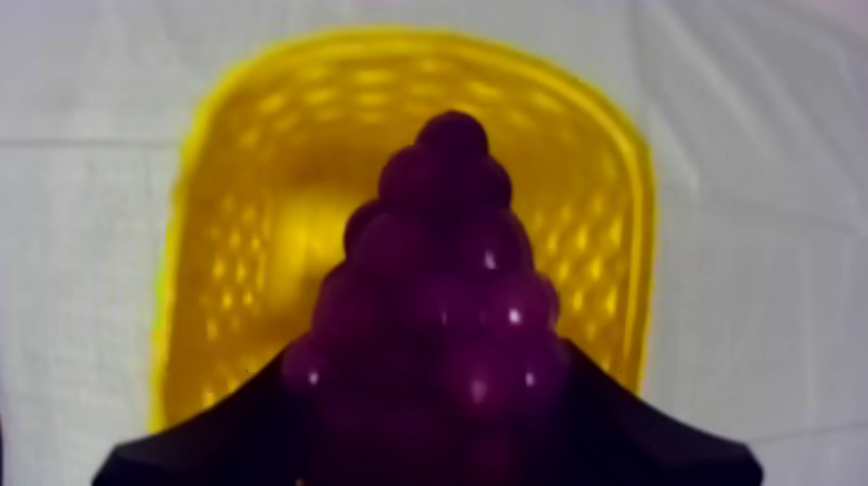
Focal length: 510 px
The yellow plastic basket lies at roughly 0.223 metres from the camera.
